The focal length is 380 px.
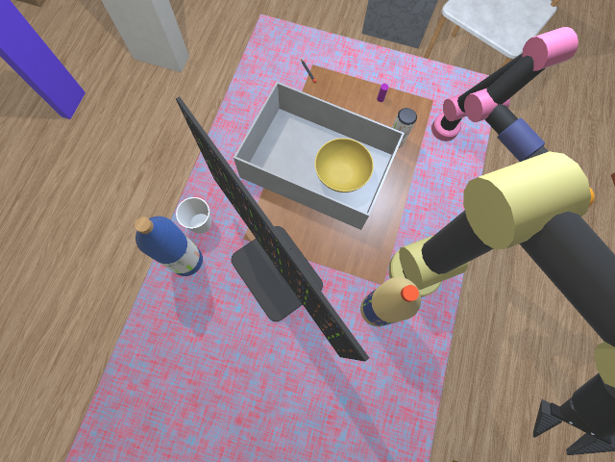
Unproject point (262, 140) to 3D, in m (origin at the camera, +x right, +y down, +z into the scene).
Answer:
(-0.133, -0.271, 1.146)

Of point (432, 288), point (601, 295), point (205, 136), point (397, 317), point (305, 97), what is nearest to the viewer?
point (601, 295)

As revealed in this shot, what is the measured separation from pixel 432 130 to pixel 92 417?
119.0cm

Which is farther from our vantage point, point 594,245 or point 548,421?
point 548,421

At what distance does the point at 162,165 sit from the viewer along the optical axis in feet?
6.839

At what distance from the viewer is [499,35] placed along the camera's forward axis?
1.834 metres

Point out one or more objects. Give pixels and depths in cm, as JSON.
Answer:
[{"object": "monitor", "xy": [259, 264], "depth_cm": 102.8}, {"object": "can", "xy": [405, 122], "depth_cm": 102.8}, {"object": "bottle", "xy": [391, 302], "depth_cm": 75.8}]

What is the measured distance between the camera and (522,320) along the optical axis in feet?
6.224

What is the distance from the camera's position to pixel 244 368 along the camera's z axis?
37.81 inches

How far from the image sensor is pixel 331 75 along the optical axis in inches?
48.21

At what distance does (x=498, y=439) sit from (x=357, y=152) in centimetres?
150.6

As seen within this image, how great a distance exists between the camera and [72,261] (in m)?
1.916

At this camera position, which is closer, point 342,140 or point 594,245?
point 594,245

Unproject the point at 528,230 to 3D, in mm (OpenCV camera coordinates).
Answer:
(288, -1, 501)

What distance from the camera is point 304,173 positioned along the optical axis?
111.7cm

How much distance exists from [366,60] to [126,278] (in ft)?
4.895

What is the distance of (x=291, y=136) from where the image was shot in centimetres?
115.2

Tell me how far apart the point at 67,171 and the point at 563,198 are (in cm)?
226.1
